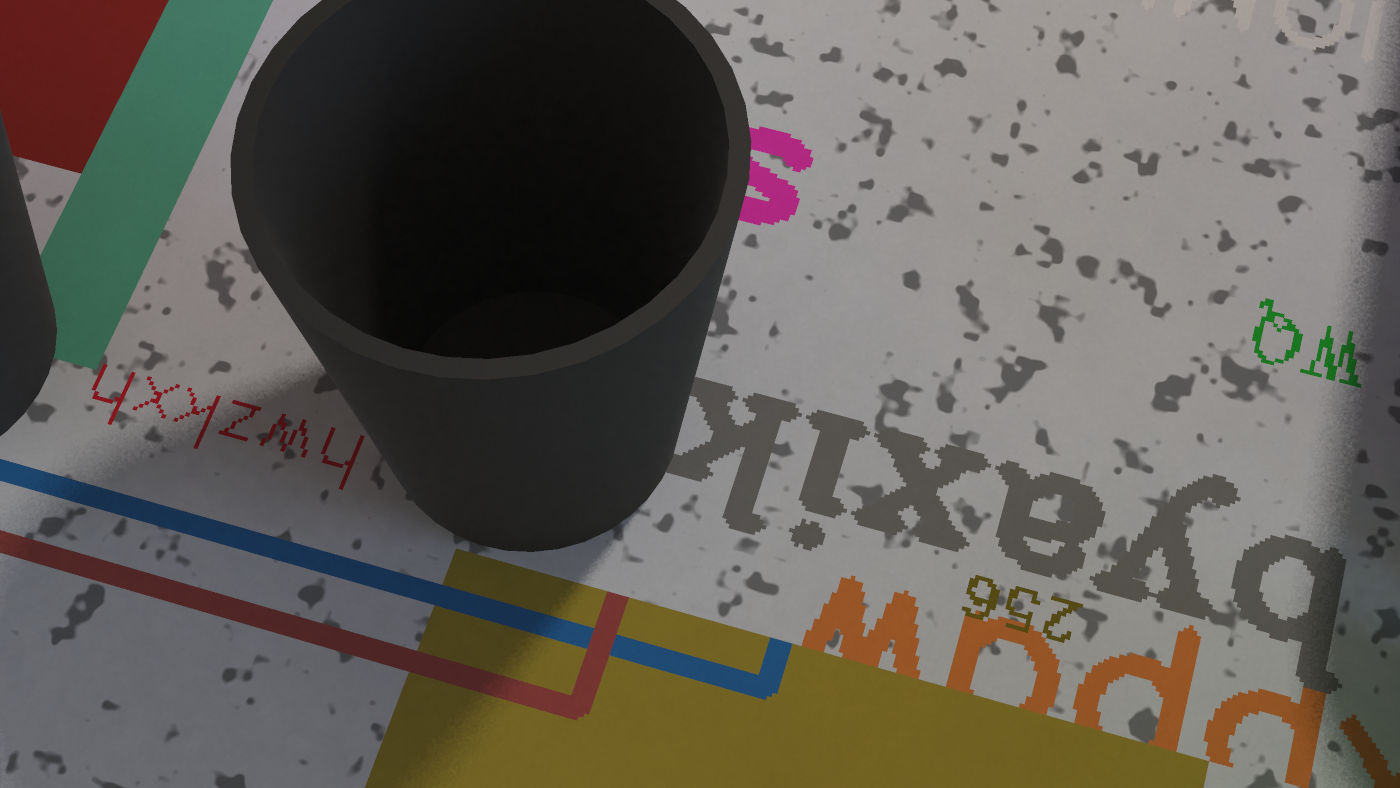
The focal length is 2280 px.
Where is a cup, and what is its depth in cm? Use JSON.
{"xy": [500, 240], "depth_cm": 37.5}
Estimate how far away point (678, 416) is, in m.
0.351
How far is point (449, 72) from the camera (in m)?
0.341
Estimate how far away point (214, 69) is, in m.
0.413
